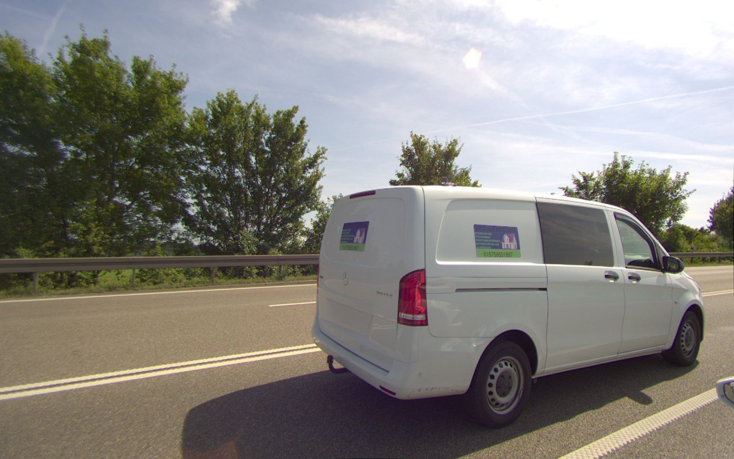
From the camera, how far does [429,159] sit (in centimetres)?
1861

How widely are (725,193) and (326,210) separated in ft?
165

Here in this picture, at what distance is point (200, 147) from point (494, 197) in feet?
46.8

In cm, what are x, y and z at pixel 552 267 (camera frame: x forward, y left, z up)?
(331, -160, -30)

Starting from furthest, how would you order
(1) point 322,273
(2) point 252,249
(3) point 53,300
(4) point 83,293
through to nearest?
(4) point 83,293 → (3) point 53,300 → (1) point 322,273 → (2) point 252,249

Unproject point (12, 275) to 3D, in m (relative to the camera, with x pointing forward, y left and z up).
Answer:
(10.37, 9.84, -1.15)

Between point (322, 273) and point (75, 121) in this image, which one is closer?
point (322, 273)

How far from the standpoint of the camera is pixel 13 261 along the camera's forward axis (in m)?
8.78

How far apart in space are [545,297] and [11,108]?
659 inches

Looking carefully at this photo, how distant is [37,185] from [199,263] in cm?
1291

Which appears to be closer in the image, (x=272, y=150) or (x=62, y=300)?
(x=62, y=300)

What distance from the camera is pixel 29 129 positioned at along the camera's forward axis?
35.3 ft

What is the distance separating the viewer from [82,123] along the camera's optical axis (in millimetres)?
12241

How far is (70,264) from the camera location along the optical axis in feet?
30.5

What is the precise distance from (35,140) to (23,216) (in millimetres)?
2479

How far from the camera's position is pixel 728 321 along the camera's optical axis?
6.77 metres

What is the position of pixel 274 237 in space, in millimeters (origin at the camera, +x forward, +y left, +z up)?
(2159, 546, -28)

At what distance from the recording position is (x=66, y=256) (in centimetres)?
928

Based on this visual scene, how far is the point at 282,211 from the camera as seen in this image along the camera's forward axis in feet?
7.30

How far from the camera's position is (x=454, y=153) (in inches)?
737

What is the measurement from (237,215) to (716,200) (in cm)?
5175

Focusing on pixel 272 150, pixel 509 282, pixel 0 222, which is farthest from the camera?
pixel 272 150

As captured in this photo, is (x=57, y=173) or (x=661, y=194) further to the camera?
(x=661, y=194)
